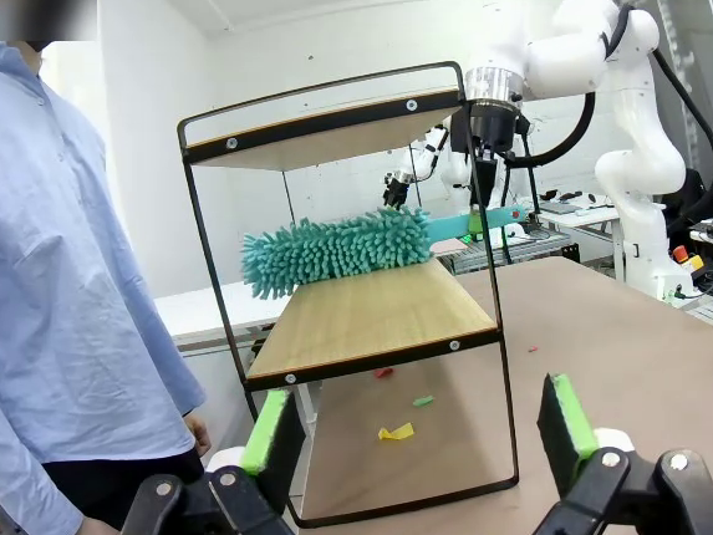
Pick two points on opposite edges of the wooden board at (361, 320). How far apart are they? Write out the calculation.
Actual size ≈ 19.2 cm
Edge pixels: (268, 339), (473, 299)
Apparent size = √((473 - 268)² + (339 - 299)²) = 209 px
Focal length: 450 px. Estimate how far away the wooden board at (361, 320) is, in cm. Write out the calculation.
Distance from the camera = focal length · actual size / apparent size = 450 · 19.2 / 209 = 41.3 cm
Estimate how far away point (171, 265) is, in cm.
214.6
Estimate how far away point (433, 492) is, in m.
0.381
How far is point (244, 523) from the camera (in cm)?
8.1
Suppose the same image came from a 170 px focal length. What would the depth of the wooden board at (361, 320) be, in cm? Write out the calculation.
Distance from the camera = focal length · actual size / apparent size = 170 · 19.2 / 209 = 15.6 cm
